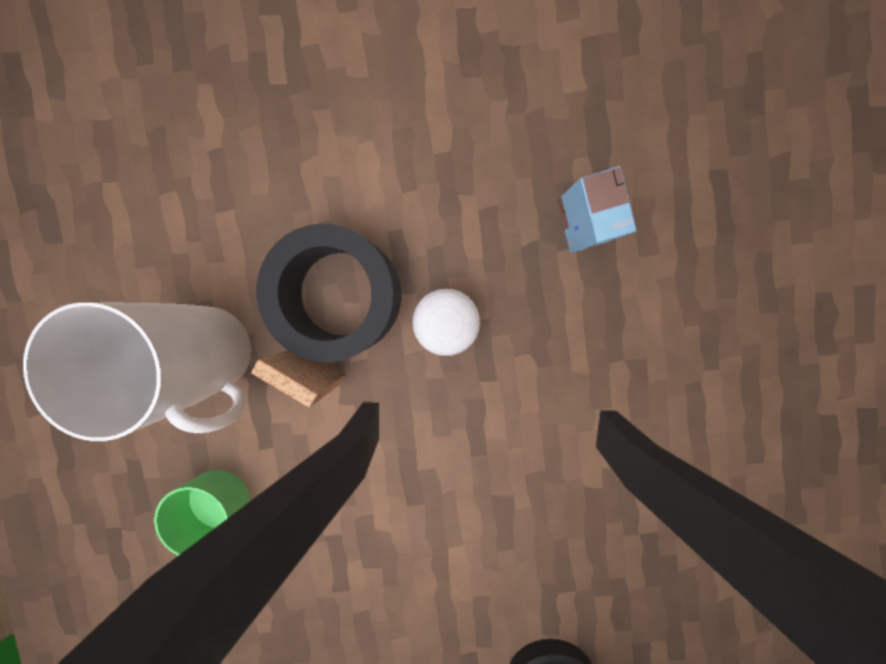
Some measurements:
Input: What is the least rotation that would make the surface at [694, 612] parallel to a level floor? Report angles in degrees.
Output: 0 deg
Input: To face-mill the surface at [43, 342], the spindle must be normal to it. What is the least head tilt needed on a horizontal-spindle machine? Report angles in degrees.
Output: 0 deg
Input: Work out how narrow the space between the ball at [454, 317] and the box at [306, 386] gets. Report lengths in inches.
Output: 3 in
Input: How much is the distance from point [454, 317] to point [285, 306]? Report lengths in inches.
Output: 6 in
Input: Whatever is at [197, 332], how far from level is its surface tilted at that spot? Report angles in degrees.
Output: 88 deg
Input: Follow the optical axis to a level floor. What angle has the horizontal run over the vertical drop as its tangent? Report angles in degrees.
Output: 5 deg
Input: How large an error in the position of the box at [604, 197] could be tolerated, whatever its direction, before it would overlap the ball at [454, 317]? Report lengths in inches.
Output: 4 in
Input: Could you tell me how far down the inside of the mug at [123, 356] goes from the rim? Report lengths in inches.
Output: 5 in
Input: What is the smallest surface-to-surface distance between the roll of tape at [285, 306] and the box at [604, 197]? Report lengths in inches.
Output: 6 in
